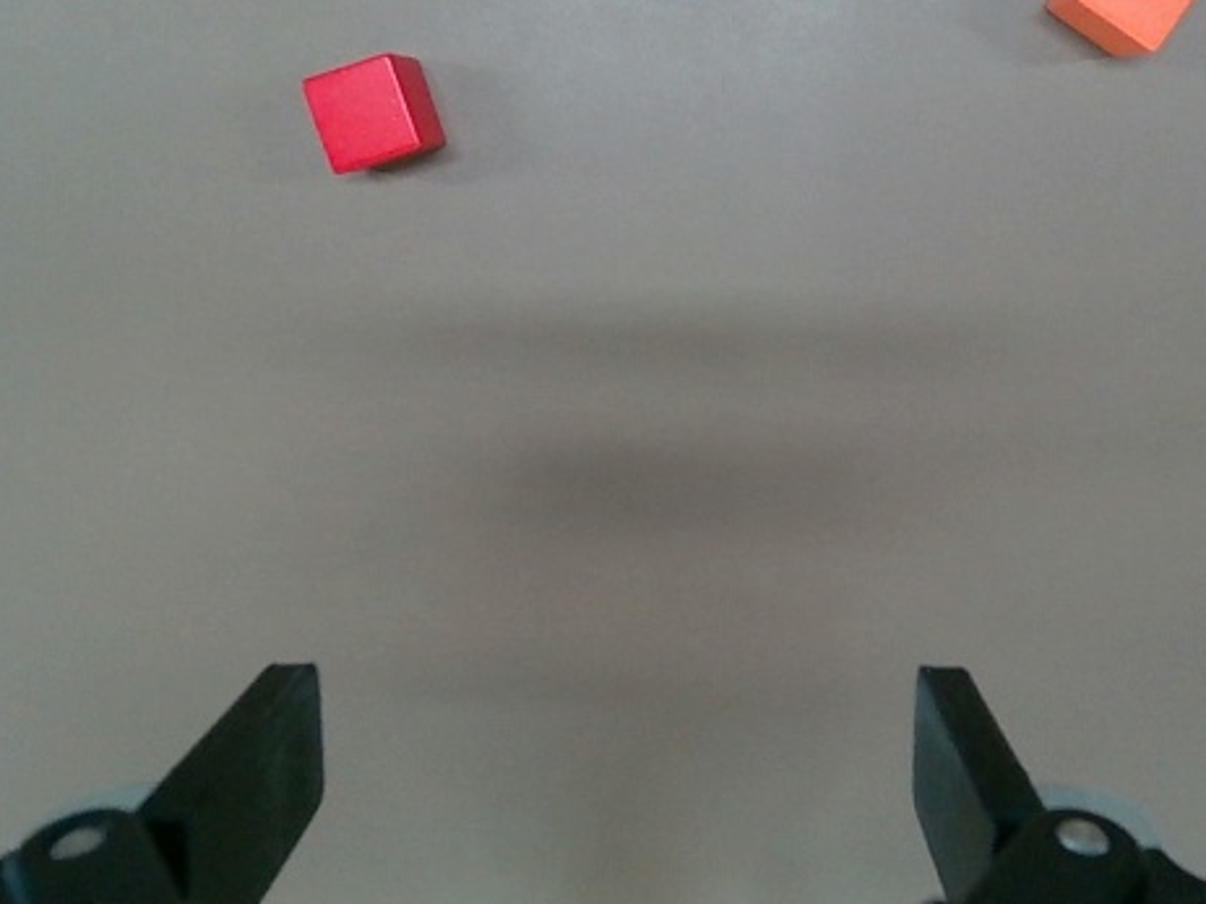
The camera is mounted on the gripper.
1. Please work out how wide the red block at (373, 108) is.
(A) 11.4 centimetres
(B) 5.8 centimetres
B
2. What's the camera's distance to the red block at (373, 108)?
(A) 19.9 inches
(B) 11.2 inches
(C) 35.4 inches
A
